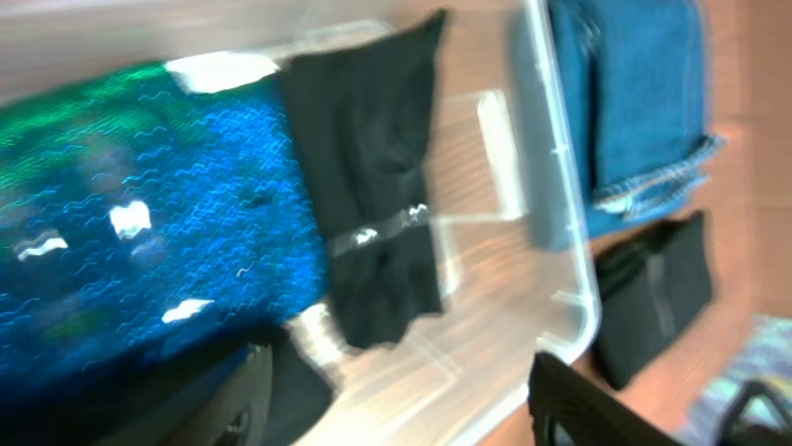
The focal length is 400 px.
Input: Please say distance from gripper finger tip until the sparkly blue-green cloth at column 163, row 245. Report lengths in m.
Output: From the end effector fingertips to the sparkly blue-green cloth at column 163, row 245 it is 0.164 metres.
Input: sideways offset the black garment at column 359, row 92 vs gripper
Report lengths in m.
Output: The left/right displacement of the black garment at column 359, row 92 relative to the tool tip is 0.024 metres left.
Input: In the wrist camera's image, what's the vertical gap between the black garment at column 359, row 92 and the gripper's pointing direction (m)?
Output: Measured in the wrist cam image, the black garment at column 359, row 92's vertical distance from the end effector's aim line is 0.037 metres up.
Input: Along the approach direction, how far must the gripper still advance to reach the black garment at column 359, row 92 (m)?
Output: Looking down the gripper's axis, the fingertips are behind the black garment at column 359, row 92 by 0.185 metres.
